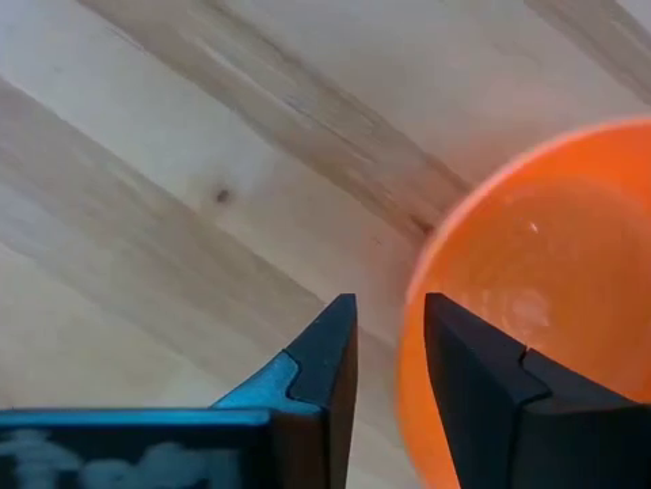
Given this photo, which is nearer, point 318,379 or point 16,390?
point 318,379

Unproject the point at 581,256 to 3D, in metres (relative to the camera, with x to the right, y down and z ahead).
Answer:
(0.084, 0.004, 0.138)

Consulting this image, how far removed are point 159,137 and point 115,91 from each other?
1.8cm

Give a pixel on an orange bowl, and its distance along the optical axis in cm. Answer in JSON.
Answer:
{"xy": [578, 272], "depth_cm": 13.9}

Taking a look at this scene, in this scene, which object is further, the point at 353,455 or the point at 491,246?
the point at 353,455

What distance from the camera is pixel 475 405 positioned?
72mm

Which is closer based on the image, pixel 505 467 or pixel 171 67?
pixel 505 467

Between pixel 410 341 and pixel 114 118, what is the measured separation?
4.53 inches

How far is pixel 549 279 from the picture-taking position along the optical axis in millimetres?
140

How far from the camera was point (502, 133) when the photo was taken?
137 millimetres

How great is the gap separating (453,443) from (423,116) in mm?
94

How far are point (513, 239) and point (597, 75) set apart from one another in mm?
58

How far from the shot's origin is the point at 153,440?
0.035 m

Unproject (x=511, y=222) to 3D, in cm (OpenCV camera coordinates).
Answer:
(5.9, -0.7, 13.6)

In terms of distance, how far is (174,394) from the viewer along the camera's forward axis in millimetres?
155

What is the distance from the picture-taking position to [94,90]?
0.443ft

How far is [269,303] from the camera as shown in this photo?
0.487 ft

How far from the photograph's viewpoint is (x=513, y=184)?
0.135m
